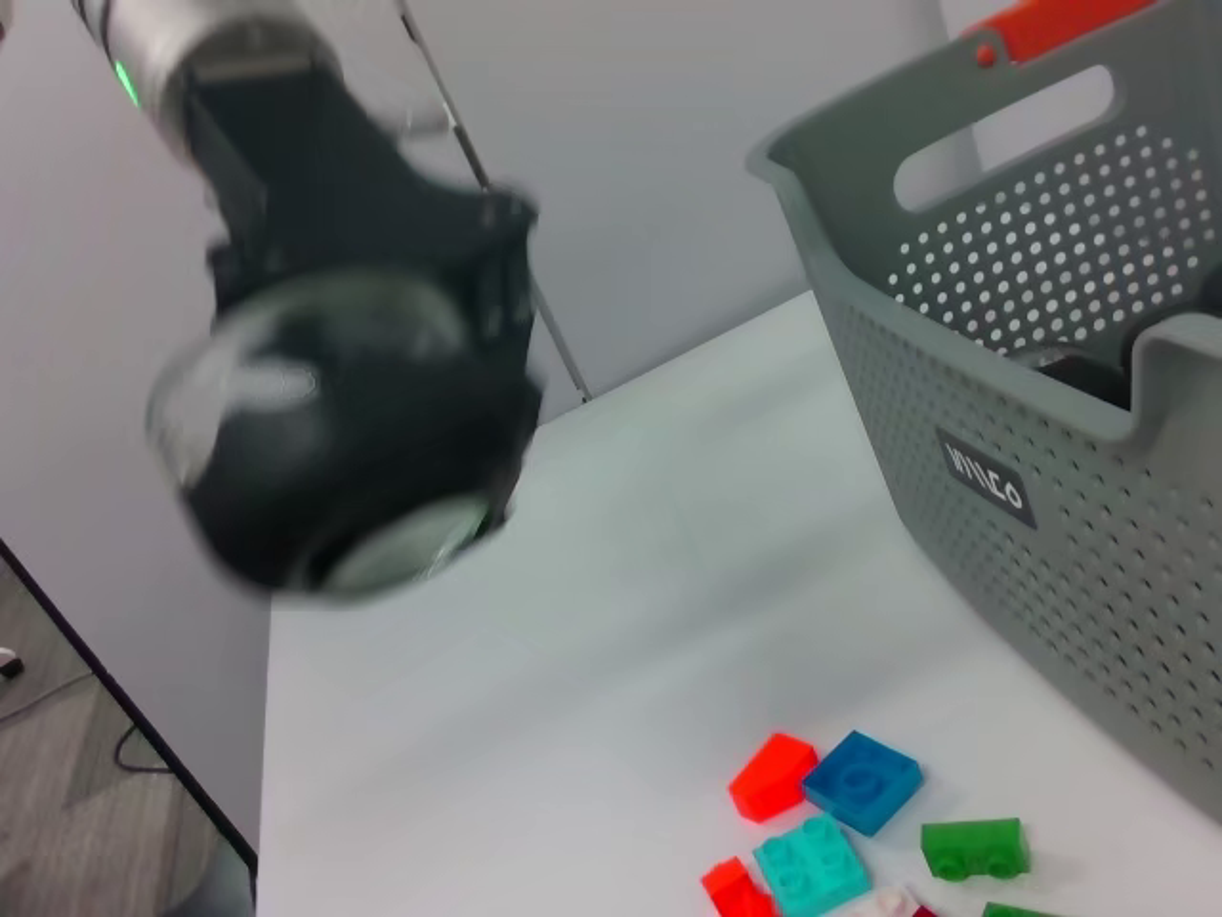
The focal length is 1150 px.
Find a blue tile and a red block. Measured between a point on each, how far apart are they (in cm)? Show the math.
Blue tile: at (863, 782), depth ≈ 42.3 cm
Red block: at (766, 788), depth ≈ 43.3 cm
Offset in the image plane ≈ 3.4 cm
Depth offset = 43.3 - 42.3 = 1.0 cm
Distance = √(offset in the image plane² + depth offset²) = √(3.4² + 1.0²) = 3.5 cm
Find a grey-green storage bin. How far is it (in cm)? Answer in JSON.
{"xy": [1079, 533], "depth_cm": 33.7}
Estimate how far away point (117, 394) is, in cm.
75.4
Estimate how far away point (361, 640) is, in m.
0.671
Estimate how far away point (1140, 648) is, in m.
0.340
